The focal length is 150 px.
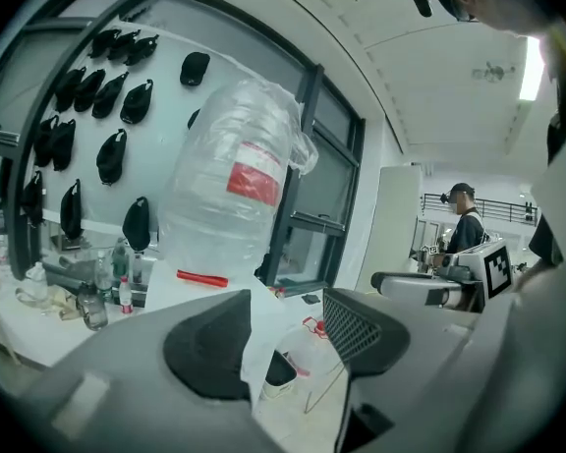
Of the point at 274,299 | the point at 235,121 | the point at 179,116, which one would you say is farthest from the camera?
the point at 179,116

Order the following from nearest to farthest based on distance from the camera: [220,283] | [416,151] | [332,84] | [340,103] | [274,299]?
[220,283]
[274,299]
[332,84]
[340,103]
[416,151]

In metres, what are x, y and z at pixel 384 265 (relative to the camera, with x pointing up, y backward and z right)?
(-0.394, -1.264, 0.986)

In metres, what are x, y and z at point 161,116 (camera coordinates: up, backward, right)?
(0.573, -0.542, -0.649)

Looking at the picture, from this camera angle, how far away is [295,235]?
4.410 ft

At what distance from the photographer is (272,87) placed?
23.8 cm

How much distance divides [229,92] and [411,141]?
316.3 centimetres

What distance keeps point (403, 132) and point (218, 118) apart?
293.3 centimetres

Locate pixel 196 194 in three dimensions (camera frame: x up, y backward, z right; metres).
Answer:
(0.053, -0.225, -0.145)

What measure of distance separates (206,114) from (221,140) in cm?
8.3

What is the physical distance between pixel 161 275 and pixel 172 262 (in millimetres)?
79

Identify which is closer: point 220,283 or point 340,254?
point 220,283

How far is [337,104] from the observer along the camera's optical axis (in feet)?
4.427

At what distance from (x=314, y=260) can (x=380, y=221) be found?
83.8cm

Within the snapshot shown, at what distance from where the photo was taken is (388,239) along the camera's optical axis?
1271 mm

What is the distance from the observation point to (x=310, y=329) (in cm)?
77.6

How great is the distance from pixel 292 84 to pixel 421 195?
1579 mm

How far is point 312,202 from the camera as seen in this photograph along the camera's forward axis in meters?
1.282

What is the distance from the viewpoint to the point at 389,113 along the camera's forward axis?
4.629ft

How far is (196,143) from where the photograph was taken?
22.6 centimetres

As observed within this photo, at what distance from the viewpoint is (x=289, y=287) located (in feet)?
4.547

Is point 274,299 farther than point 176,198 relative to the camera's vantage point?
Yes

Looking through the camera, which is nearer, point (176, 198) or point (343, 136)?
point (176, 198)
